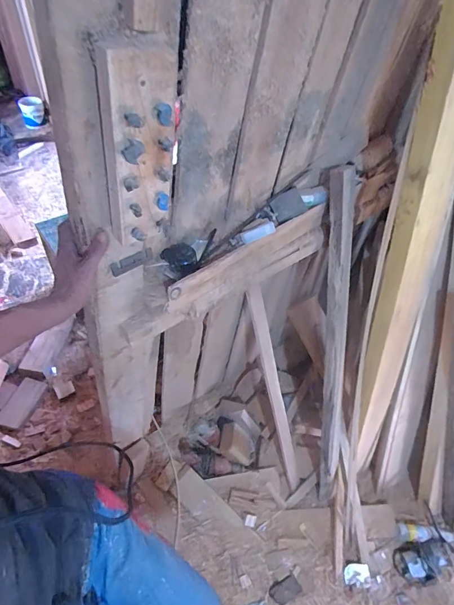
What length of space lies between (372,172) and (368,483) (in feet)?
4.099

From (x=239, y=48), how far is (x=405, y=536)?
1.689 m

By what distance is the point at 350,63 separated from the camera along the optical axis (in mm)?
798

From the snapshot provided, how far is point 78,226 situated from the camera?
0.596 metres

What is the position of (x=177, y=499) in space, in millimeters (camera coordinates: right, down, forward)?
(-187, 737, 1400)

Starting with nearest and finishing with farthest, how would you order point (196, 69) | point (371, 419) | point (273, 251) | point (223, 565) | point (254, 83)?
point (196, 69)
point (254, 83)
point (273, 251)
point (223, 565)
point (371, 419)

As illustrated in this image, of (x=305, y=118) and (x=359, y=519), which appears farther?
(x=359, y=519)

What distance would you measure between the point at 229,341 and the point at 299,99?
859mm

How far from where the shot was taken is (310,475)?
1.522 meters

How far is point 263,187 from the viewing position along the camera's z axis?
2.956 ft

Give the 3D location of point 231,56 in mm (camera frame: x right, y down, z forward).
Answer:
(7, -393, 596)

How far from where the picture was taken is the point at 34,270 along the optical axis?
225.6 centimetres

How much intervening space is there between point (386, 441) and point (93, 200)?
142.1 centimetres

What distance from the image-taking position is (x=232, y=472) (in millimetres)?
1475

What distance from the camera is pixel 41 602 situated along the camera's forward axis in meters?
0.379

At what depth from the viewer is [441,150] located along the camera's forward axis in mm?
767

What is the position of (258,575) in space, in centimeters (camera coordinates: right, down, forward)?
(10.7, 93.5, 127.8)

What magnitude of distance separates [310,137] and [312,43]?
0.709ft

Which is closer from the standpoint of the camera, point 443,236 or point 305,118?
point 305,118

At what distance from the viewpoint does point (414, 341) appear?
1209 mm

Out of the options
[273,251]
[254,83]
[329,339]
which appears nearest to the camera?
[254,83]

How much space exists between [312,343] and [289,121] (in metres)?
0.982

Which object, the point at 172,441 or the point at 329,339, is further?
the point at 172,441
